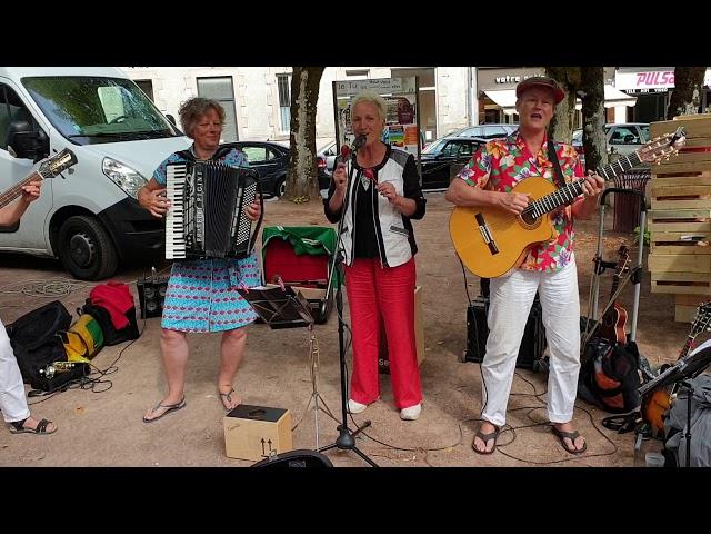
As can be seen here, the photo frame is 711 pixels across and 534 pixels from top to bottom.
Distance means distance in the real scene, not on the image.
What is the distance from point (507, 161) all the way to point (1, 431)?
3401 millimetres

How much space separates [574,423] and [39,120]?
6.31 meters

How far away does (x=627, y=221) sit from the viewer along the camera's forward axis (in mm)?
8789

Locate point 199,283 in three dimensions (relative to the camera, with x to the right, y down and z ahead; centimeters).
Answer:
(-94, 10, 373)

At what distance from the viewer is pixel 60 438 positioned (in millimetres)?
3697

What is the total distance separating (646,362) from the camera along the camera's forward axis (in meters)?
3.98

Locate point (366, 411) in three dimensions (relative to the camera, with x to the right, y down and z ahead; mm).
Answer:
(66, 900, 3859)

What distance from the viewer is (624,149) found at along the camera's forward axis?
1509 centimetres

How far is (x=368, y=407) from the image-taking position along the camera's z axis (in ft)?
12.8

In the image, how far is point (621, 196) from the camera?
8.67 meters

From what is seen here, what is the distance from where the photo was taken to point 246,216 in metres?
3.62

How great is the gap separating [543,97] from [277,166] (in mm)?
11538

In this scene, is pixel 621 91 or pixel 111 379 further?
pixel 621 91

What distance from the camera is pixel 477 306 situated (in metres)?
4.60

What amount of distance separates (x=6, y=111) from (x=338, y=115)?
17.9ft

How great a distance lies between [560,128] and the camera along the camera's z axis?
30.6ft

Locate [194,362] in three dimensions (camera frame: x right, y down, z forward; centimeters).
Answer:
(-125, 74, 480)

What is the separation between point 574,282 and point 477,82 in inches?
894

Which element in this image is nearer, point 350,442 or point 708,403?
point 708,403

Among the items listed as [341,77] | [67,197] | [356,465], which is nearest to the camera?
[356,465]

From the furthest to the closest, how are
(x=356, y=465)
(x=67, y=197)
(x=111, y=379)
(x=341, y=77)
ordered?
1. (x=341, y=77)
2. (x=67, y=197)
3. (x=111, y=379)
4. (x=356, y=465)

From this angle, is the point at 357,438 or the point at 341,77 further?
the point at 341,77

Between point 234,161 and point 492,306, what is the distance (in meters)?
1.72
